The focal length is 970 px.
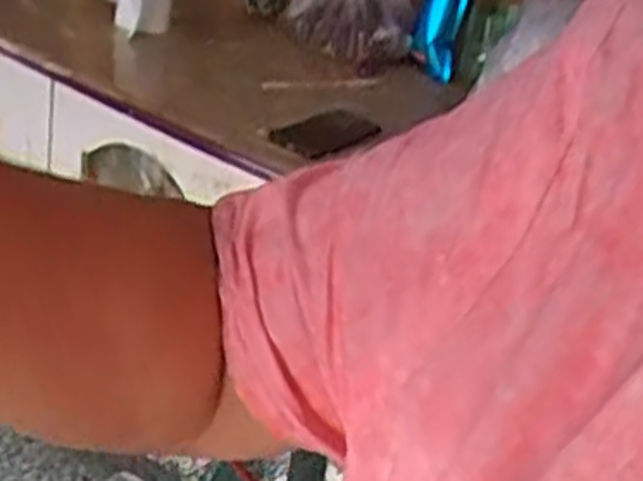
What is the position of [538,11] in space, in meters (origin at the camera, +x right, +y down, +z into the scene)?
(0.245, -0.259, 1.102)

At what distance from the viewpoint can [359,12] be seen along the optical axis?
61.31 inches

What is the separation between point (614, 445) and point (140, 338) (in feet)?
0.43

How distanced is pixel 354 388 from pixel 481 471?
51 mm

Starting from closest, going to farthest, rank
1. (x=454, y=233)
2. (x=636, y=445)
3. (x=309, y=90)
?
(x=636, y=445) < (x=454, y=233) < (x=309, y=90)

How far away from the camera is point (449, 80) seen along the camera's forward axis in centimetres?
150.6

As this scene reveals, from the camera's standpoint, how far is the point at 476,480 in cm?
26.0

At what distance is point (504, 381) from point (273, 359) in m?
0.08

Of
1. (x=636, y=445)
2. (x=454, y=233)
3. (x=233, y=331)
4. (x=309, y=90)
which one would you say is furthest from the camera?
(x=309, y=90)

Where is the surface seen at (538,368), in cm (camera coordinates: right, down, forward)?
(5.5, 3.2, 25.0)

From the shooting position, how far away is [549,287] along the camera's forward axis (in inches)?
10.34

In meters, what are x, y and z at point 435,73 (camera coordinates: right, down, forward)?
(0.176, -0.259, 1.507)

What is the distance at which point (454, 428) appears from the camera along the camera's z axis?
10.92 inches

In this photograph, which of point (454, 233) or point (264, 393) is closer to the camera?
point (454, 233)

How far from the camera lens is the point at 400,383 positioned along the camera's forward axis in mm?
287

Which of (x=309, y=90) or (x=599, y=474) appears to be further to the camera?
(x=309, y=90)

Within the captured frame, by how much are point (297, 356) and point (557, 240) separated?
0.301ft

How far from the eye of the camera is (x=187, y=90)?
54.73 inches

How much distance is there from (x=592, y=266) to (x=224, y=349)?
0.388 ft

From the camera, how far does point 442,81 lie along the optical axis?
4.947 feet

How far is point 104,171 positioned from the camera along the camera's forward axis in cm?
138.7

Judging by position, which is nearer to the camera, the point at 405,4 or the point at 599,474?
the point at 599,474

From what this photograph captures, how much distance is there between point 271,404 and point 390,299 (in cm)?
6.2
